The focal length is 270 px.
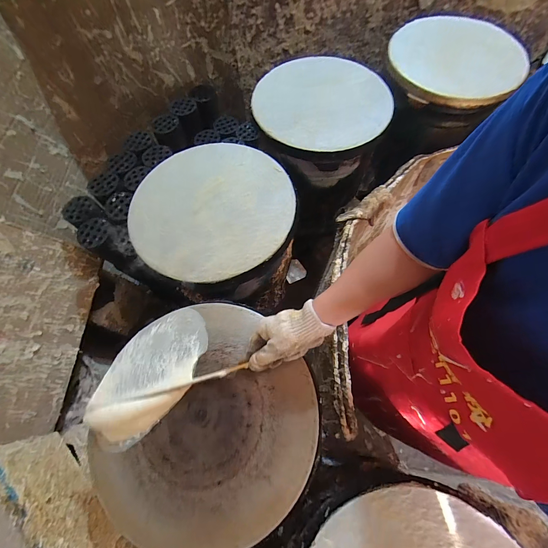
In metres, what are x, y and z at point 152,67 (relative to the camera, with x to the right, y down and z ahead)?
(-0.480, -0.816, 1.080)

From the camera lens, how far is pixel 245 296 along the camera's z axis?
0.733 meters

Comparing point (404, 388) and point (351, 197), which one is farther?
point (351, 197)

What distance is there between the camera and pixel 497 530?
40.3 centimetres

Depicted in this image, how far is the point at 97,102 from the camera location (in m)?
1.188

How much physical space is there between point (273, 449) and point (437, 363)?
28.7 cm

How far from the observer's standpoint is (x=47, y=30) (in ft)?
3.048

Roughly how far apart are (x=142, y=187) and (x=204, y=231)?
0.693 ft

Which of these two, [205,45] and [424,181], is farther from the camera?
[205,45]

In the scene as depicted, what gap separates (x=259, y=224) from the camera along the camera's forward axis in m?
0.607

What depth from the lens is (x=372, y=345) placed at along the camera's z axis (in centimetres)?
52.6

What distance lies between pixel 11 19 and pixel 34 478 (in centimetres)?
133.2

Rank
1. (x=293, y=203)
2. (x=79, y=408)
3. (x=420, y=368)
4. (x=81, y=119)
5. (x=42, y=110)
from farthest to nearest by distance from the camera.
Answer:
(x=81, y=119)
(x=42, y=110)
(x=79, y=408)
(x=293, y=203)
(x=420, y=368)

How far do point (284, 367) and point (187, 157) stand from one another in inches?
22.01

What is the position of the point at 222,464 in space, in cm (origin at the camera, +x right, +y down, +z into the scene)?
(-8.1, 30.2, 43.1)

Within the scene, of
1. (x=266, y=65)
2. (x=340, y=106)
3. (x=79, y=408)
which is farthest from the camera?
(x=266, y=65)

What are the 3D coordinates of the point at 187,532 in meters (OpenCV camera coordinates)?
(-0.128, 0.383, 0.404)

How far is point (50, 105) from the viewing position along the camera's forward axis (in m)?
1.091

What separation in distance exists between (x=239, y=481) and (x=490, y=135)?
1.767 ft

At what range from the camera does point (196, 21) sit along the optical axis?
93.8 centimetres

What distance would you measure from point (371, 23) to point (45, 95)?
1.326 meters

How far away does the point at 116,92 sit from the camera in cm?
116.2

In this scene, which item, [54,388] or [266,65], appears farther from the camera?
[266,65]
